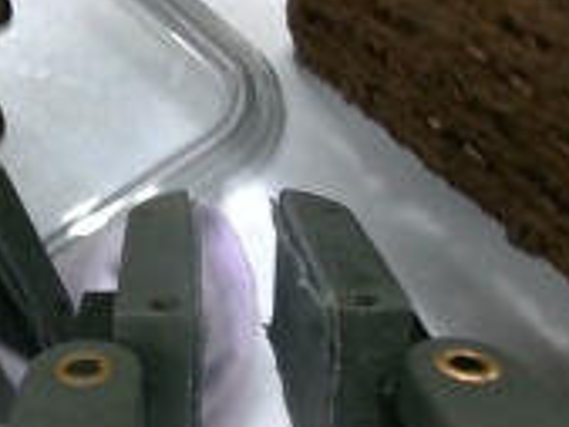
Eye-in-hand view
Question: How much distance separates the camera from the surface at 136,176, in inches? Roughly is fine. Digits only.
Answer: 7

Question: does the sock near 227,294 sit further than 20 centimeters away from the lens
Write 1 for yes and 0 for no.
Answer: 0

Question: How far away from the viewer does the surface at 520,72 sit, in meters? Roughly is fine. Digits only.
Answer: 0.15

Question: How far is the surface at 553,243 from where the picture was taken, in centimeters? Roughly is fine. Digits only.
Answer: 17

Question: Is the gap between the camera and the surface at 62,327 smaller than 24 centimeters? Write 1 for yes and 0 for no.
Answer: 1

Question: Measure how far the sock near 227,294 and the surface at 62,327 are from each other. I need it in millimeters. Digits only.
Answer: 34

